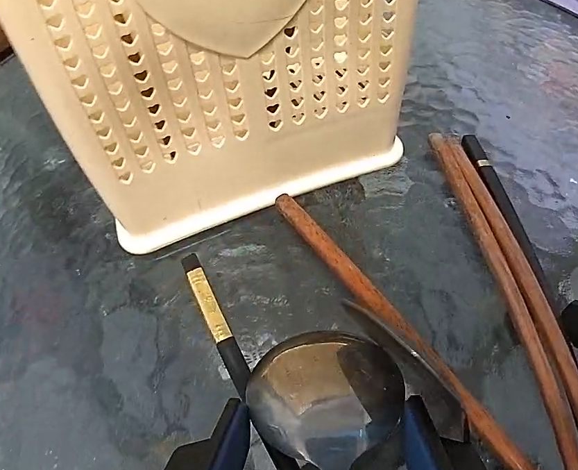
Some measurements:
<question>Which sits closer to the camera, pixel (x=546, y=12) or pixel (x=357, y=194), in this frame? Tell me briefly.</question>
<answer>pixel (x=357, y=194)</answer>
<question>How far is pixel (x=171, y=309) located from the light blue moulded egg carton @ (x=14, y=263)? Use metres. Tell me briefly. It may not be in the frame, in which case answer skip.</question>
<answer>skip</answer>
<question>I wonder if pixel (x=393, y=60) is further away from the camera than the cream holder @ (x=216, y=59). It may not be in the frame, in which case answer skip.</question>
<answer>Yes.</answer>
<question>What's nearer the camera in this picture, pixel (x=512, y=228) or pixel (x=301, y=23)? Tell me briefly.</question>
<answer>Closer: pixel (x=301, y=23)</answer>
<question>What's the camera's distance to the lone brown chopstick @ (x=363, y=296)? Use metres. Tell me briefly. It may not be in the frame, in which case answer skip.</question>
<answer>I'd say 0.144 m.</answer>
